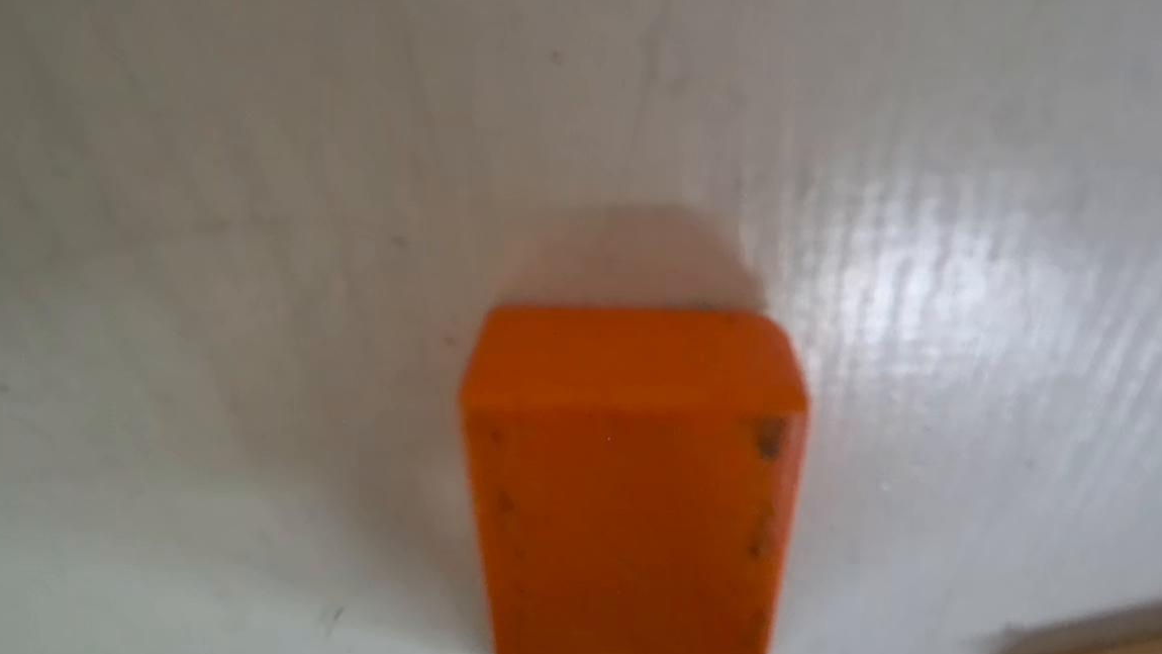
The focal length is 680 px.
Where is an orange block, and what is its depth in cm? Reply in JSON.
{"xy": [637, 538], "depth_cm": 6.1}
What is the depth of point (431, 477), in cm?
7.8
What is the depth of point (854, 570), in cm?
8.8
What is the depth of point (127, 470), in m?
0.077
